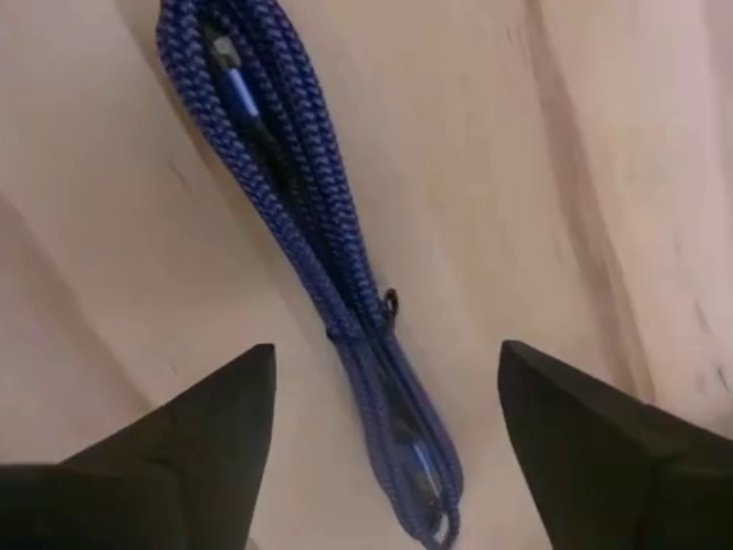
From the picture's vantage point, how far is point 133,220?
113mm

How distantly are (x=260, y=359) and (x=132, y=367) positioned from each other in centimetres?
5.4

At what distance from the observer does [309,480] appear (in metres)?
0.15

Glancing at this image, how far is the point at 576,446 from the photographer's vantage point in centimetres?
7.9

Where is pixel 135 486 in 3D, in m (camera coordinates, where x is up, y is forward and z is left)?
(-0.020, 0.045, 0.022)

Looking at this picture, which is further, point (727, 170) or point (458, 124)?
point (727, 170)

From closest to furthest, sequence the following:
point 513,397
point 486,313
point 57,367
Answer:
point 513,397, point 57,367, point 486,313

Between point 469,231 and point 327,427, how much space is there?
0.07 metres

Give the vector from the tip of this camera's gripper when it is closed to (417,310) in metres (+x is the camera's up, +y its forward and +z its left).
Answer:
(0.009, 0.033, -0.009)

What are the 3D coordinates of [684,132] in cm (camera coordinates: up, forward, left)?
(4.2, 14.8, -9.3)

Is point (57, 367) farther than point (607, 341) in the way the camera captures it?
No

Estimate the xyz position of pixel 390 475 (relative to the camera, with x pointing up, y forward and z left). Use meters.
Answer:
(-0.061, 0.149, -0.007)

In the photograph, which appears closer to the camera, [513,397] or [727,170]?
[513,397]

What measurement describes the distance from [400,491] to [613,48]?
0.454 feet

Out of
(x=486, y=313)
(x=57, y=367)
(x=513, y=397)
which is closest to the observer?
(x=513, y=397)

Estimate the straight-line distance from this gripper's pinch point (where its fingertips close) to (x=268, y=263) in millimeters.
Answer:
41

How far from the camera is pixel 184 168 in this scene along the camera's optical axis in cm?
11.2

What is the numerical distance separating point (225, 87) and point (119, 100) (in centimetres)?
2.4

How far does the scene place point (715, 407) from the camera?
19.6 cm

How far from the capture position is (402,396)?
0.461 feet

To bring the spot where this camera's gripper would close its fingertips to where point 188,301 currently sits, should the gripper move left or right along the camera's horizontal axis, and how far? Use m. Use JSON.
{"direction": "left", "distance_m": 0.050}

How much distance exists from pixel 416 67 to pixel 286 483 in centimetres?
12.4

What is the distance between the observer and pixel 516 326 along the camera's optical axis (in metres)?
0.15

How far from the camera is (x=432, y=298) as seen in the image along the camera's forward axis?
0.14 m

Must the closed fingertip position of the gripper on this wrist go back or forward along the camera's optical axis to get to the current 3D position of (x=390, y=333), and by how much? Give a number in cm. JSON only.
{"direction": "forward", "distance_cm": 2.3}

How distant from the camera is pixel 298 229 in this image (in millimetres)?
116

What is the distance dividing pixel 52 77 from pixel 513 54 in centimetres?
10.7
